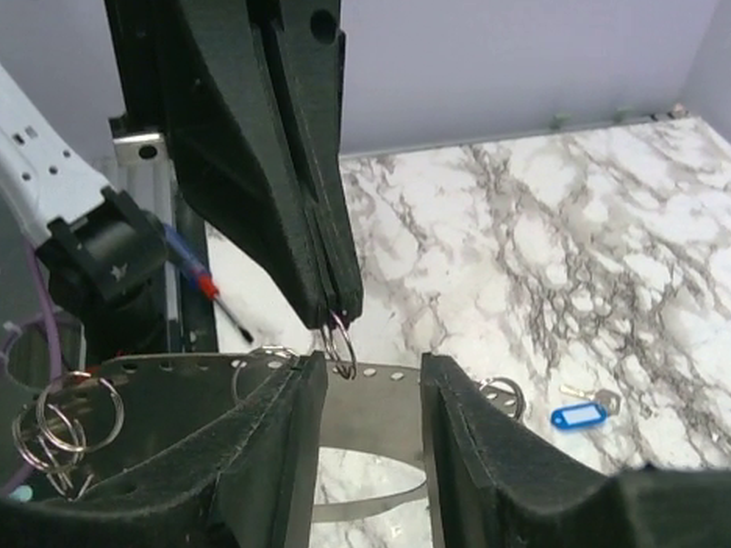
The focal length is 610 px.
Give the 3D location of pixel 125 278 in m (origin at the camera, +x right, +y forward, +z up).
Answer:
(-0.186, 0.483, -0.004)

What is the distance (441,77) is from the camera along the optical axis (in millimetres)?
802

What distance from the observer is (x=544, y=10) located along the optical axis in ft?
2.527

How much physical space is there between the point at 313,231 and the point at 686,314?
0.552m

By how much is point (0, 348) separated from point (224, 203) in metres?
0.471

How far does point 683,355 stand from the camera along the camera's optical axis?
0.566m

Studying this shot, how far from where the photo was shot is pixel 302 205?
16.9 cm

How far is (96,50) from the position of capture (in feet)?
2.233

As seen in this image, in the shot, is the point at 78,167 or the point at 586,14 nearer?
the point at 78,167

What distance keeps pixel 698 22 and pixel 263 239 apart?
0.886m

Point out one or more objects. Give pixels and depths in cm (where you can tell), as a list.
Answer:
- hoop (347, 350)
- pen (194, 269): 62.4 cm
- blue tag (577, 414): 51.6 cm

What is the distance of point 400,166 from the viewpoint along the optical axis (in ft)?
2.536

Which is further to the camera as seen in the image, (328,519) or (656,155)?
(656,155)

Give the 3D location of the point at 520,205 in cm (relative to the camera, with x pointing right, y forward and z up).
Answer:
(18.5, 72.2, 8.1)

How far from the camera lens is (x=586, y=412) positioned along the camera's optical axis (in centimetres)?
51.8

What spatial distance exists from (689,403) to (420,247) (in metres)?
0.305

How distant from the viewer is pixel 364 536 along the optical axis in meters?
0.447

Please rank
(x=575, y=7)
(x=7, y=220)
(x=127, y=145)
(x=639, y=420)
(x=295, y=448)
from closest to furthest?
(x=295, y=448) → (x=127, y=145) → (x=639, y=420) → (x=7, y=220) → (x=575, y=7)
